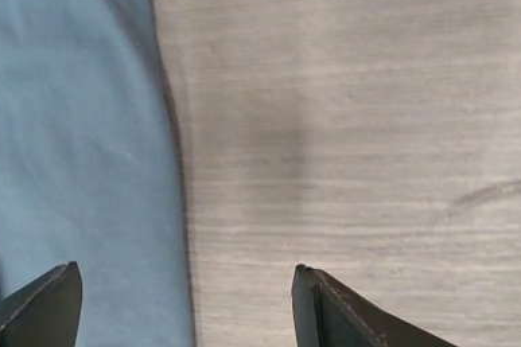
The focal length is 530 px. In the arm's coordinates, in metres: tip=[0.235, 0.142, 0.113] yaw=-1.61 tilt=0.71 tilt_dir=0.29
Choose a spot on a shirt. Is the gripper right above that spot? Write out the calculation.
Shirt: at (34, 97)
Spot straight below the gripper: (247, 213)
Offset right in the image ≈ -0.098 m
Offset up in the image ≈ 0.052 m
Image right, in the arm's axes = (cos(yaw), sin(yaw)) = (cos(-1.61), sin(-1.61)) = (-0.039, -0.999)
Image up, in the arm's axes = (-sin(yaw), cos(yaw)) = (0.999, -0.039)
Move = offset right * image right + offset up * image up = -0.098 * (-0.039, -0.999) + 0.052 * (0.999, -0.039) = (0.056, 0.096) m
Goal = tip + move = (0.235, 0.142) + (0.056, 0.096) = (0.291, 0.238) m
Length of the move = sqrt(0.056^2 + 0.096^2) = 0.111 m
Lined up (within 0.02 m)? 0.111 >= 0.02, so no
